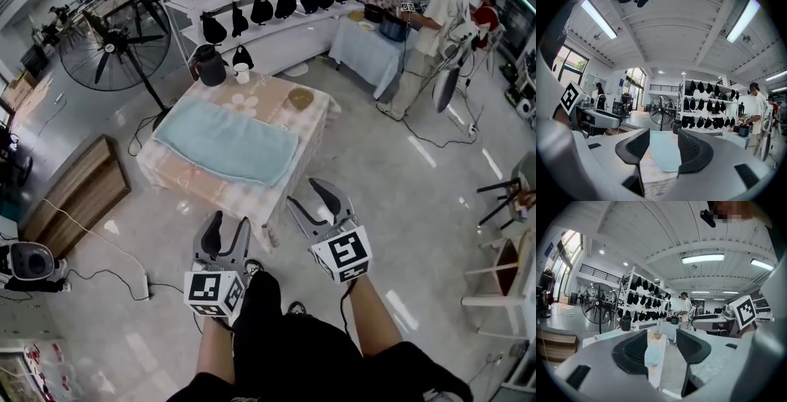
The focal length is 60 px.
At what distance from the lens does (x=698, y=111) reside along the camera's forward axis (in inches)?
49.66

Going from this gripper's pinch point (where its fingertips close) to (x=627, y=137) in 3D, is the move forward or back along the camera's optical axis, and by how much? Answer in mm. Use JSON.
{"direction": "back", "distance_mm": 55}

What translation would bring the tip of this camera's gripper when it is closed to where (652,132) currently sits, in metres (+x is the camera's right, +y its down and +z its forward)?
(-0.144, 0.438, 0.704)

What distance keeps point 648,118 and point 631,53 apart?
343.8 centimetres

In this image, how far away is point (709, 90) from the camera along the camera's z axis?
123.1 cm

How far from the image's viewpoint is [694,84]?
1.290 meters

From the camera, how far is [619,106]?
3053 mm

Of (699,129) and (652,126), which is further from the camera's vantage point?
(652,126)

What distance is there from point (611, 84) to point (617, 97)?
957mm

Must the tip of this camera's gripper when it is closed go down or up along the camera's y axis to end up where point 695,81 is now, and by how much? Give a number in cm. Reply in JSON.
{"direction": "up", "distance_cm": 49.7}

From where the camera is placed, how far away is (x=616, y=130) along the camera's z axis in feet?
5.083

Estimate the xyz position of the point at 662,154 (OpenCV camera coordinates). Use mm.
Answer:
(-6, 473, 402)

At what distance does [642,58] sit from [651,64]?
1.284 ft

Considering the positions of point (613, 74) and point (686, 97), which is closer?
point (686, 97)

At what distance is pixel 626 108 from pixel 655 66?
3.239m

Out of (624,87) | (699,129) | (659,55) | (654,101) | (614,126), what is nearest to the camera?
(614,126)

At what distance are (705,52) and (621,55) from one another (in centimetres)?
298.4

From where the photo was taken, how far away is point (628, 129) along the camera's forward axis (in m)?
1.738

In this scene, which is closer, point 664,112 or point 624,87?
point 664,112

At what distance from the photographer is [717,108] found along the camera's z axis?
1.167m

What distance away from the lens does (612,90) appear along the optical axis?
249.0cm

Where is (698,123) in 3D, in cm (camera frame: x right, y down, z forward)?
(82.2, 55.4, 120.2)

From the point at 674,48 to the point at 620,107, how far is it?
155.55 inches

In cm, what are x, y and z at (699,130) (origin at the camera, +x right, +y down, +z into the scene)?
(88.9, 73.4, 119.6)

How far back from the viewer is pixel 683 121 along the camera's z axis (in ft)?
3.924

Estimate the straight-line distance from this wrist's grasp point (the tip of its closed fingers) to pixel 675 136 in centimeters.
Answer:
84.4

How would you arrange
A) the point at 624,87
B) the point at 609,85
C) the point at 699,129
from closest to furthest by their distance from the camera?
the point at 699,129
the point at 609,85
the point at 624,87
